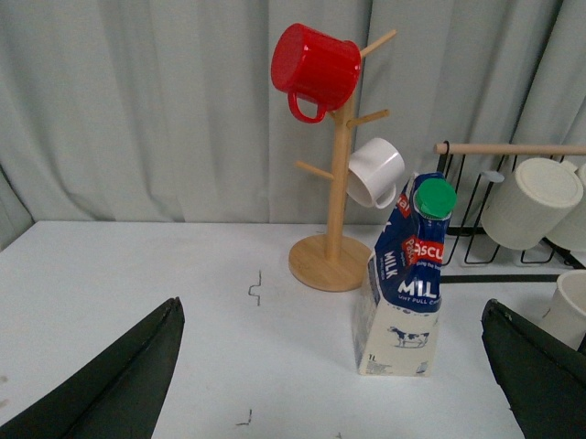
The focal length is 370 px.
How far is the spot at (31, 338) away from the spot at (39, 172) (inches)?
10.3
Estimate the distance between the camera and the spot at (342, 416). Report lengths in inches.
13.2
Estimate how far from the lens the spot at (306, 82) is. Report lengths in inches.
13.9
Tell me how far it is between the spot at (306, 82) and the spot at (356, 182). Report lengths in inches.
6.4
Please compute the straight-line distance between the spot at (342, 416) and the spot at (62, 276). Report lengths in inches.
16.2
The spot at (39, 172) is how far from the camera (inches)?
21.3
